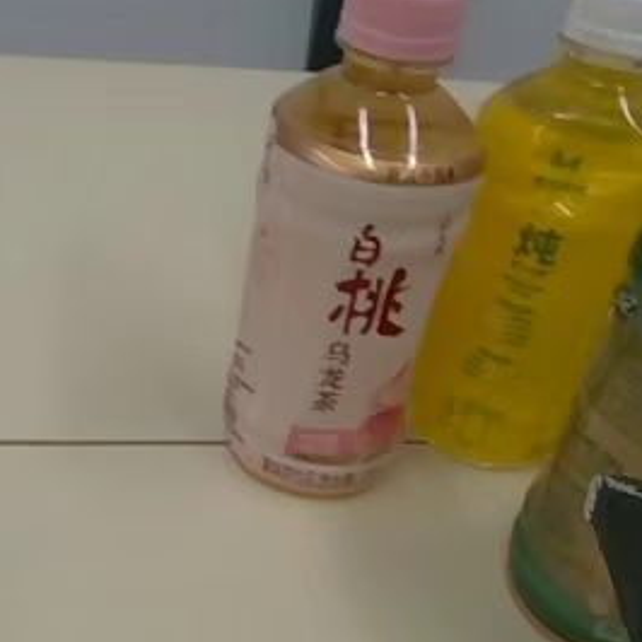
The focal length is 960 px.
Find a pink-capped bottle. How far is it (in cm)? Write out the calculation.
Pixel: (351, 257)
Edge pixels: (257, 208), (451, 247)
Apparent span = √((451 − 257)² + (247 − 208)²) = 198 px
Actual span ≈ 5.5 cm
Distance from the camera = focal length × actual span ÷ apparent span = 960 × 5.5 ÷ 198 = 26.7 cm
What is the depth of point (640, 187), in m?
0.268
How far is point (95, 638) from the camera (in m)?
0.265
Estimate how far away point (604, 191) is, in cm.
26.9
